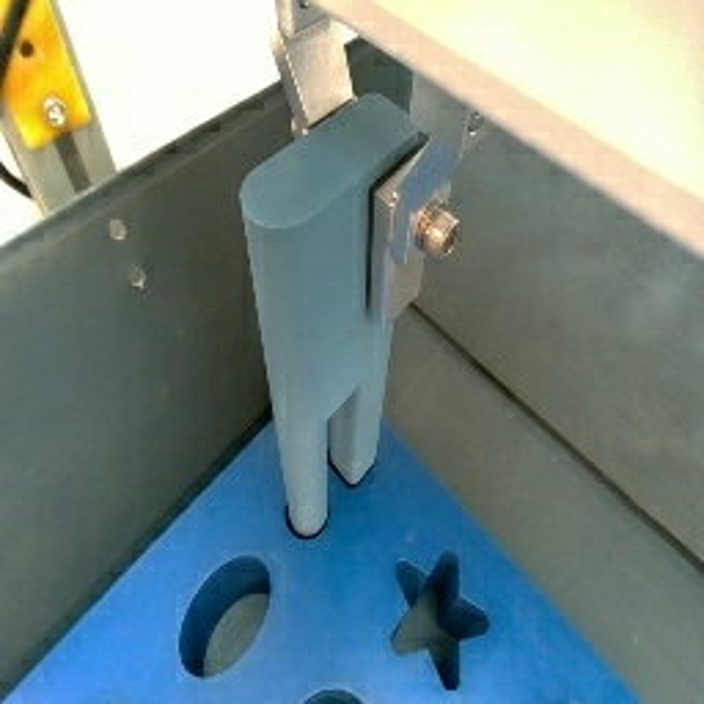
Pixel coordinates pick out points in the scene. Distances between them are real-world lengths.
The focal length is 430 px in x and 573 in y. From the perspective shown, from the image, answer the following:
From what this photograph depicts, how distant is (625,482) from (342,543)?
0.638 feet

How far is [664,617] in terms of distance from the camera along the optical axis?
24.8cm

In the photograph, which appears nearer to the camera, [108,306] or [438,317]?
[108,306]

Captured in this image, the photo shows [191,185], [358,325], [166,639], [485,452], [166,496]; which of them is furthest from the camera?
[485,452]

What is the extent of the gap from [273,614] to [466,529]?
9.9 cm

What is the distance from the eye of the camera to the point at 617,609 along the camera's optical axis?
24.9 centimetres

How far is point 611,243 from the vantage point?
0.909 feet

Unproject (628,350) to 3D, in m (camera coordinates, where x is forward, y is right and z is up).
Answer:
(0.273, 0.183, 0.001)

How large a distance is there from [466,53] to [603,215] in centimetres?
26.0

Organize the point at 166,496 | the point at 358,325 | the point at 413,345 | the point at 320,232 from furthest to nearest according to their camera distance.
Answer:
the point at 413,345 → the point at 166,496 → the point at 358,325 → the point at 320,232

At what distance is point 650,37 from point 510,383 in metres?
0.268

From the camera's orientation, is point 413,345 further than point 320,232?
Yes

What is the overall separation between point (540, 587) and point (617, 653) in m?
0.045

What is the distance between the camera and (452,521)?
218 millimetres

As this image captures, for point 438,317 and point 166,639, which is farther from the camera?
point 438,317

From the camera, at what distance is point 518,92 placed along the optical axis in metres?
0.065

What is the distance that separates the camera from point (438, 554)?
0.691ft

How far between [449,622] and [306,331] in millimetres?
161

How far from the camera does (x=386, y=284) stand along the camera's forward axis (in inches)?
5.26

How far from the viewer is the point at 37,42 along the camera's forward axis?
0.604ft

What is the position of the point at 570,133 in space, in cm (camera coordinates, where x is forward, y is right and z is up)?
(6.2, 3.3, 2.4)

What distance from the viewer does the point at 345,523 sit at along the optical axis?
0.216 metres

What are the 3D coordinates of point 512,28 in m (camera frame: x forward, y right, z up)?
(0.067, 0.027, 0.038)
